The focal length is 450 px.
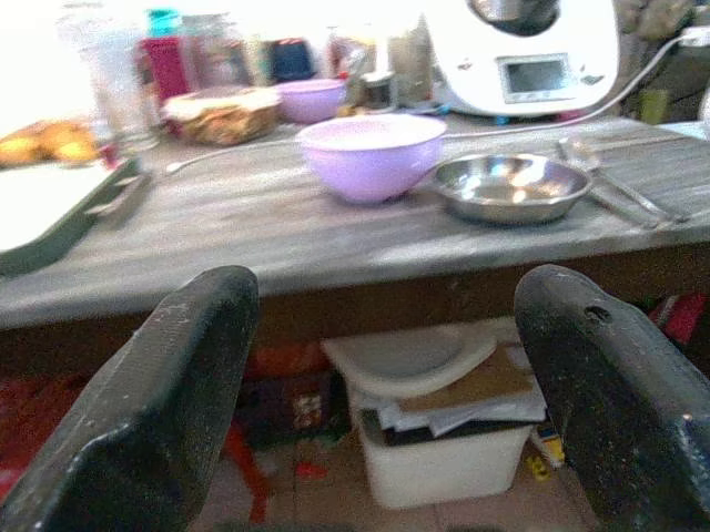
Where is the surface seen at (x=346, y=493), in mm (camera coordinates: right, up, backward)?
(-23, -476, -936)

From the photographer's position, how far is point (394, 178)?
0.430 m

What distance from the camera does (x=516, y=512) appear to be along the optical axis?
899mm

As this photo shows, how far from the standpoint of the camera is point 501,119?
2.384 ft

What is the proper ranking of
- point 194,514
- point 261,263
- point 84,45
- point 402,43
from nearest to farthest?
point 194,514 < point 261,263 < point 84,45 < point 402,43

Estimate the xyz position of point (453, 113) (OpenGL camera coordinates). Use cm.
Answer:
(16.8, 26.7, -79.1)

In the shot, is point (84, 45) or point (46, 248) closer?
point (46, 248)

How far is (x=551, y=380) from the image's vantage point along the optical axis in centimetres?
8.7

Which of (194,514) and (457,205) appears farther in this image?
(457,205)

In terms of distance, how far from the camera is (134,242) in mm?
389

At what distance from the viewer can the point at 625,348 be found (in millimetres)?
67

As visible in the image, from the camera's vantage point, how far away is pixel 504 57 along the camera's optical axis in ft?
2.386

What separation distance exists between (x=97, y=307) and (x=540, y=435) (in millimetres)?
870

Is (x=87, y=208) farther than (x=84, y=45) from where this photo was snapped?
No

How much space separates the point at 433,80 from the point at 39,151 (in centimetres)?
61.9

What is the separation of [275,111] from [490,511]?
86.8cm

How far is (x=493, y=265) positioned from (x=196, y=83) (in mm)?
624

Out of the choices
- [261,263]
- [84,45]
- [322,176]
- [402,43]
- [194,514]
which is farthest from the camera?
[402,43]

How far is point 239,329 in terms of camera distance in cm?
8.8

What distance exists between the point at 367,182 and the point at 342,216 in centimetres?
4.4

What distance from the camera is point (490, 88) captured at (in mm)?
717

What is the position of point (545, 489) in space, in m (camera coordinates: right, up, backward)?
(0.392, -0.468, -0.936)

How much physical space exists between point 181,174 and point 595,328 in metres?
0.553
